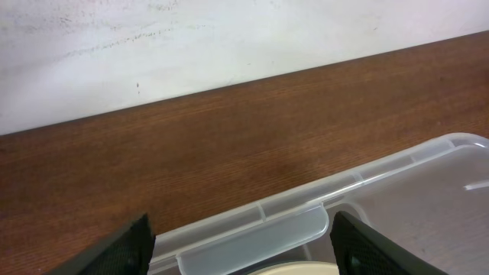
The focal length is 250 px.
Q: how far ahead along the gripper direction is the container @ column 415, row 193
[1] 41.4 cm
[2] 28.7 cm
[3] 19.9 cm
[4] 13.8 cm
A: [4] 13.8 cm
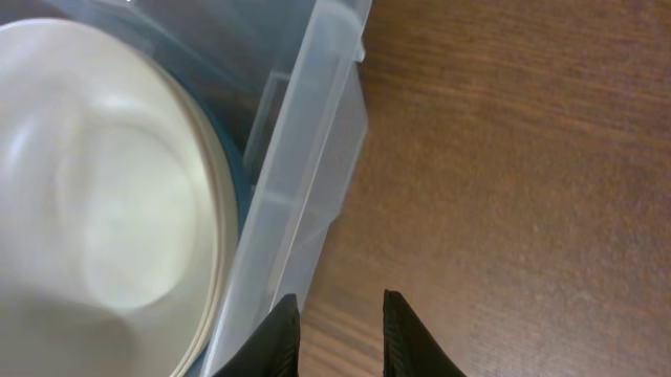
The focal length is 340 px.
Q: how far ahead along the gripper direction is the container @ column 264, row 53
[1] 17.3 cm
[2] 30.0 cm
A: [1] 17.3 cm
